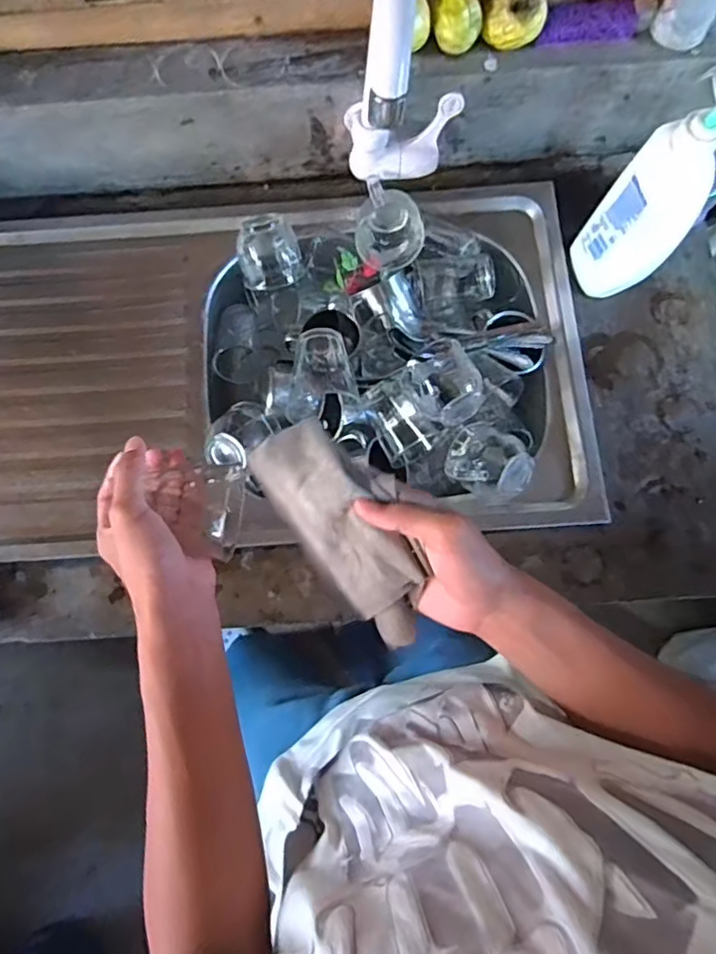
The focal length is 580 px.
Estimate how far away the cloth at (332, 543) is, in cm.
41.8
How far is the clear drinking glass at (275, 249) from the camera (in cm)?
66.3
